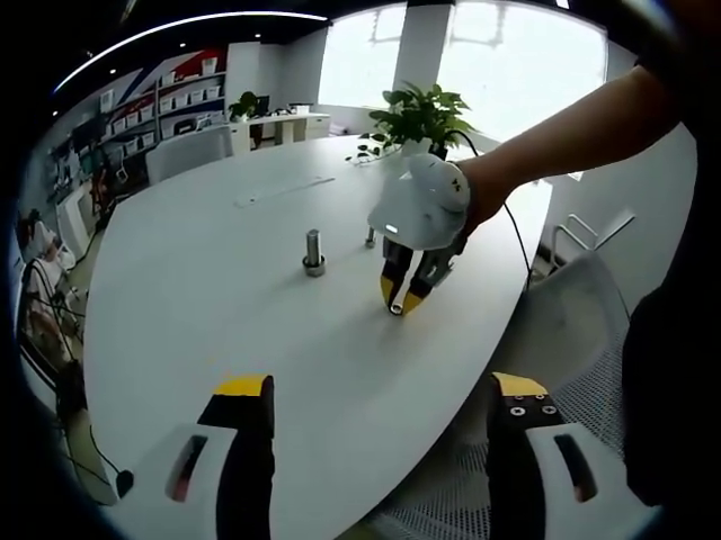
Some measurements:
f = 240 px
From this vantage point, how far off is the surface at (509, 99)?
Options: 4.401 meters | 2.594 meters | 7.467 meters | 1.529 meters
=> 1.529 meters
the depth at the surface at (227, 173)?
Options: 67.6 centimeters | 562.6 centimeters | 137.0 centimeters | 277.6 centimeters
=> 67.6 centimeters
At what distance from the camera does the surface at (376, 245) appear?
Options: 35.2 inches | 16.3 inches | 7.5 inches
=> 16.3 inches
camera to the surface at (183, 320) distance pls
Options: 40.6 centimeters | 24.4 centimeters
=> 24.4 centimeters
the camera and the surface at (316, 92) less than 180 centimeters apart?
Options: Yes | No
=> No
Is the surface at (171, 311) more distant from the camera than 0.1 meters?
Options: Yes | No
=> Yes
